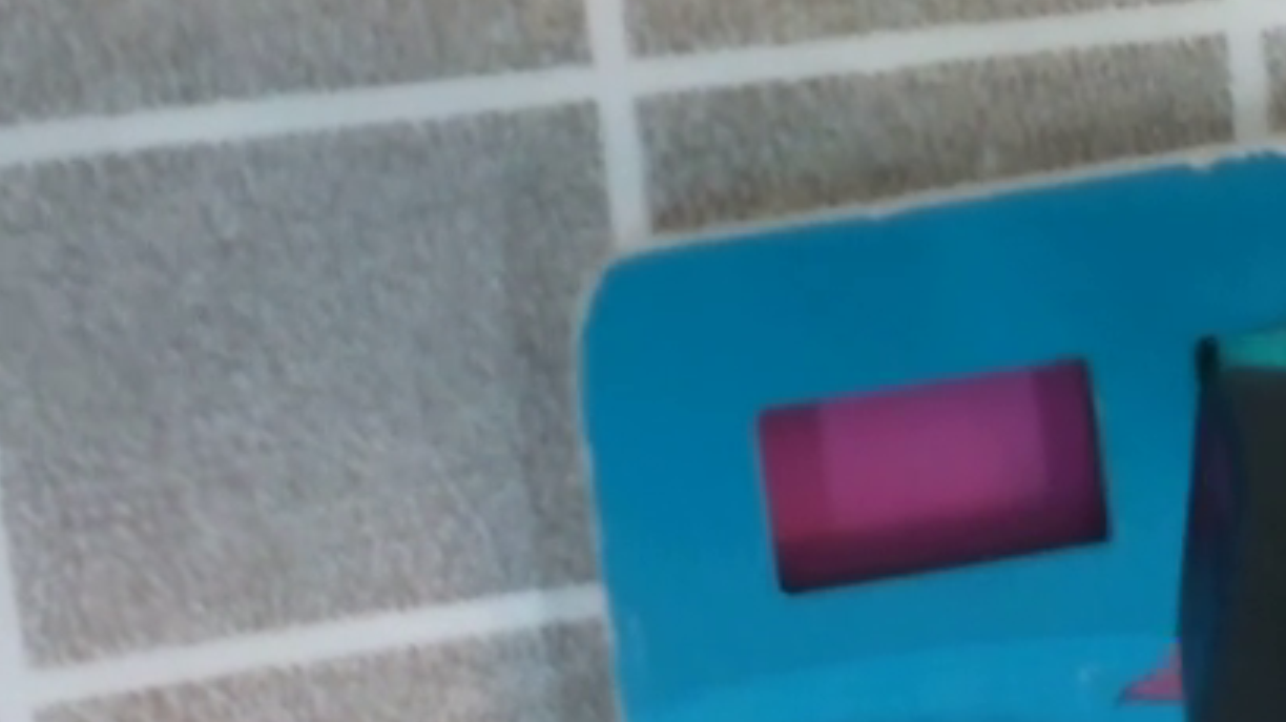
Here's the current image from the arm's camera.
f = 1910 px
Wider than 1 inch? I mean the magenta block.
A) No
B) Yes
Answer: A
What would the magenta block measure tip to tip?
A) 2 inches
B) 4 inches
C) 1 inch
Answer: C
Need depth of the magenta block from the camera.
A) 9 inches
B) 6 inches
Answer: B
